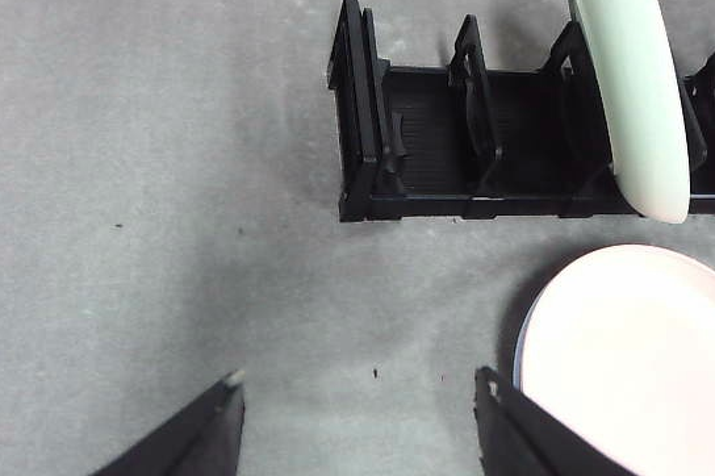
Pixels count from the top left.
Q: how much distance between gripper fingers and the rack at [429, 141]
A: 12.8 inches
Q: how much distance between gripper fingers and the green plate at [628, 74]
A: 9.5 inches
